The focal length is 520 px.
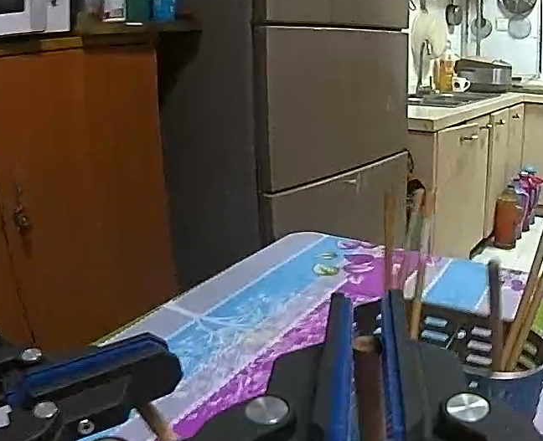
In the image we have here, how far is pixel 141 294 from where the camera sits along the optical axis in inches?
46.62

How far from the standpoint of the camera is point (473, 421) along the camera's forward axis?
7.2 centimetres

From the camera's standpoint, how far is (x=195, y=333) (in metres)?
0.628

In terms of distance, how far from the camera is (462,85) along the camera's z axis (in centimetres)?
288.8

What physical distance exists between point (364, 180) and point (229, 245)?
38.2cm

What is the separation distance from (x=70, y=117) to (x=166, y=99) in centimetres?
34.6

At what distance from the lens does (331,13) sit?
3.560ft

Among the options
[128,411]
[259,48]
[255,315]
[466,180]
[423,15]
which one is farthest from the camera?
[423,15]

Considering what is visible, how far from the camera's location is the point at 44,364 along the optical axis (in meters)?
0.158

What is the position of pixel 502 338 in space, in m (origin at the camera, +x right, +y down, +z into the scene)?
(0.166, 0.090, 0.345)

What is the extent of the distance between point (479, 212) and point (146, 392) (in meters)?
2.468

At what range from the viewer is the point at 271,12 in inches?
37.92

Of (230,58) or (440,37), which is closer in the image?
(230,58)

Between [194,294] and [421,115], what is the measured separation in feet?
4.823

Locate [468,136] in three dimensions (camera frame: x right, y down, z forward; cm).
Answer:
(84.1, -35.9, 207.3)

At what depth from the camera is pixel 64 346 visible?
1.036m

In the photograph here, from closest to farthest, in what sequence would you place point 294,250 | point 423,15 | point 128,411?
1. point 128,411
2. point 294,250
3. point 423,15

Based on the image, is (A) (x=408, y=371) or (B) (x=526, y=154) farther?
(B) (x=526, y=154)

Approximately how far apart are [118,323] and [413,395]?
3.775 ft

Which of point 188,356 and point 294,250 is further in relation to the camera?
point 294,250

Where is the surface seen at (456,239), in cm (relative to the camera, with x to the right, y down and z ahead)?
(81.4, 9.1, 217.8)

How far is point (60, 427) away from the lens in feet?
0.437

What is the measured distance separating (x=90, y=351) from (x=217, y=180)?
3.387 feet
